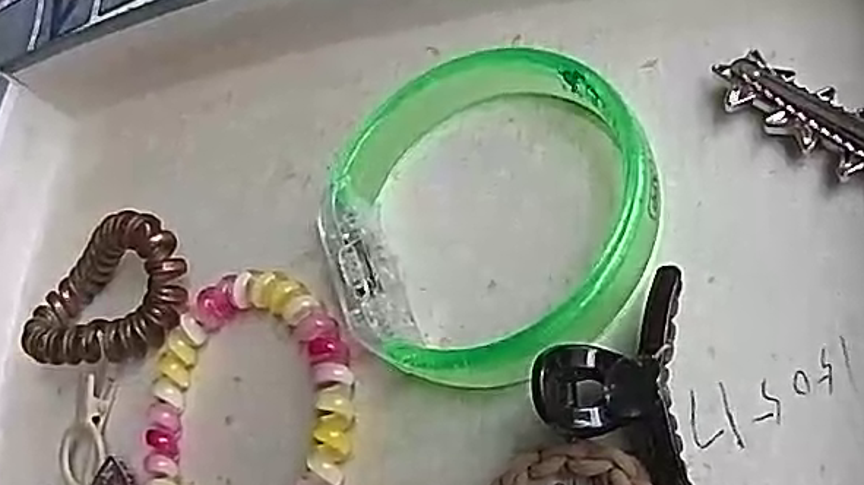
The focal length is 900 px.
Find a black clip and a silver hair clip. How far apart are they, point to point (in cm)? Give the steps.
Black clip: at (586, 387), depth ≈ 16.0 cm
Silver hair clip: at (797, 117), depth ≈ 17.2 cm
Gap across the image ≈ 6.9 cm
Depth gap = 17.2 − 16.0 = 1.2 cm
Total distance = √(gap across the image² + depth gap²) = √(6.9² + 1.2²) = 7.0 cm
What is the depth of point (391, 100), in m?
0.199
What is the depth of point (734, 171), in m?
0.179
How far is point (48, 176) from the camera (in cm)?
27.0
